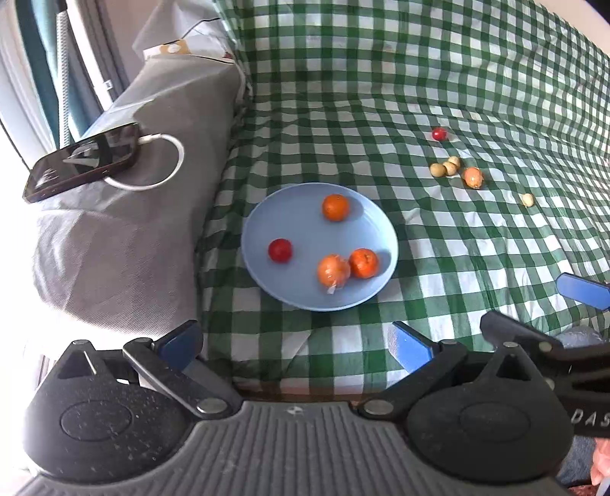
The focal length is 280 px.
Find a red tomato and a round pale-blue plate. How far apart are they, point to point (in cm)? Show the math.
Red tomato: pixel (280, 248), depth: about 34.1 cm
Round pale-blue plate: pixel (291, 214), depth: about 39.0 cm
Gap in the image plane: about 5.0 cm
Depth gap = 39.0 - 34.1 = 4.9 cm
Distance = sqrt(gap in the image plane^2 + depth gap^2) = sqrt(5.0^2 + 4.9^2) = 7.0 cm
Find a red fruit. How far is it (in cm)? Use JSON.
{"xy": [439, 133], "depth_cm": 50.1}
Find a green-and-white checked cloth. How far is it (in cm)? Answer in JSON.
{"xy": [354, 81], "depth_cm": 57.7}
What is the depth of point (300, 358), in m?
0.295
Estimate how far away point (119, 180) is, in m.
0.235
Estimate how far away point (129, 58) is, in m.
0.663
